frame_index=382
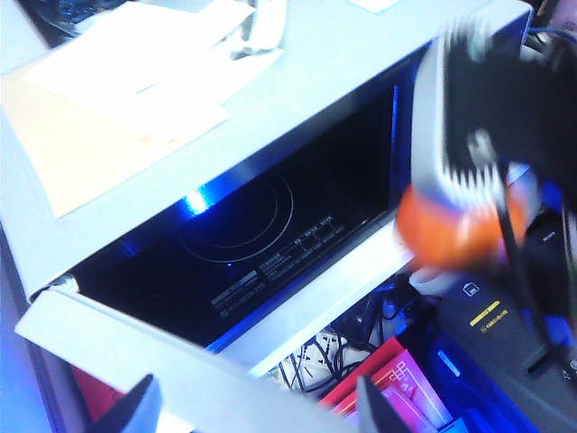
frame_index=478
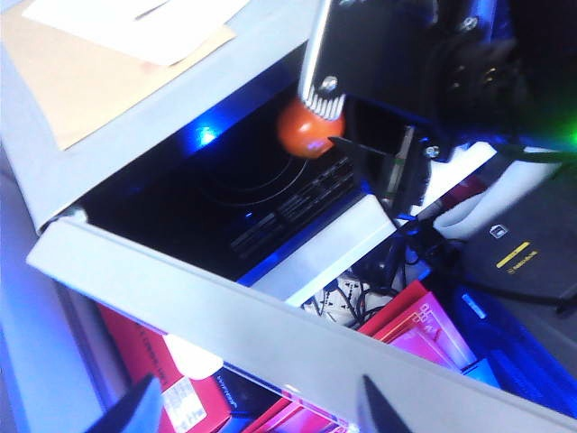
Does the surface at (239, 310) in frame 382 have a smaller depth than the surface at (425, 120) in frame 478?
No

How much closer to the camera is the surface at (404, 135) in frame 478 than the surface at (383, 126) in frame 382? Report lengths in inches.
6.1

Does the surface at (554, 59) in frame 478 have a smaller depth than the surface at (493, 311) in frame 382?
Yes

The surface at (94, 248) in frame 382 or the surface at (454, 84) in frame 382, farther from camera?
surface at (94, 248) in frame 382

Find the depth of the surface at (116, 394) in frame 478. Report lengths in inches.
23.8

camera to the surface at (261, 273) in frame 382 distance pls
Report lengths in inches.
19.0

